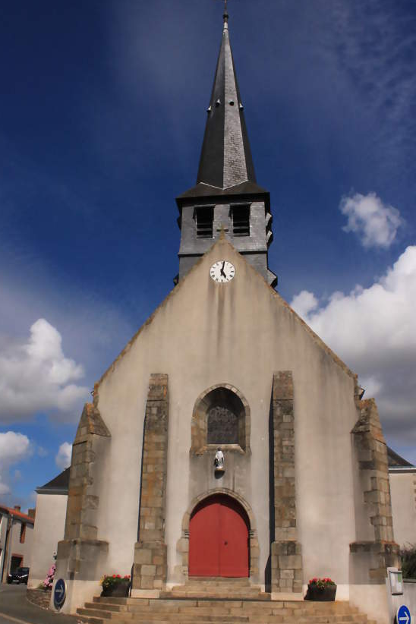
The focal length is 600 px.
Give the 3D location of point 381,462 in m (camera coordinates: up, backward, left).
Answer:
(-3.63, -14.39, -4.17)

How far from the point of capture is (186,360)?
53.6 ft

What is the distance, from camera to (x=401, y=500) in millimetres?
23232

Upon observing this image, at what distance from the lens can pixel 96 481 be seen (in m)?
15.2

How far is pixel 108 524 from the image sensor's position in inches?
589

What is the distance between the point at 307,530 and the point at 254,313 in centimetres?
581

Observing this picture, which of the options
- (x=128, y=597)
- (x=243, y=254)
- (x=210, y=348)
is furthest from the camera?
(x=243, y=254)

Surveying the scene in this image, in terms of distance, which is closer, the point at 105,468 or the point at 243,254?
the point at 105,468

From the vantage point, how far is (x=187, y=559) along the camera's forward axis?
47.7 feet

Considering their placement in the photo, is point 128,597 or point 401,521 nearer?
point 128,597

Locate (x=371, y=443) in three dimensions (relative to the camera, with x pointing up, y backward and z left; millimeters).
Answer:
(-3166, -14380, -3929)

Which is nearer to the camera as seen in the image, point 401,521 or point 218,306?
point 218,306

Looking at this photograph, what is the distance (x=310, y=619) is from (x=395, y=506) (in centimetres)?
1257

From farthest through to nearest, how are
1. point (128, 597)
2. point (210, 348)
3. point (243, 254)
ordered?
point (243, 254), point (210, 348), point (128, 597)

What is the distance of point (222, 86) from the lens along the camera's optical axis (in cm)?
2734

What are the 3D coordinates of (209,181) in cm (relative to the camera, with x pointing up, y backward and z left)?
(517, -2398, -4)

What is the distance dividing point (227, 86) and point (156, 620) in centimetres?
2266

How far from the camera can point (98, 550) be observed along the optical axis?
47.5 ft

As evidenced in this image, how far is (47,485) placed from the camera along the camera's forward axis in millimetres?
25725

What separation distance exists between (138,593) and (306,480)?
4779 mm

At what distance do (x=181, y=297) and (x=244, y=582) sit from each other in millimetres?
7641

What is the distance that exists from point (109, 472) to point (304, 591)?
18.3ft

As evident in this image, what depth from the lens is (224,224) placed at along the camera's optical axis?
863 inches
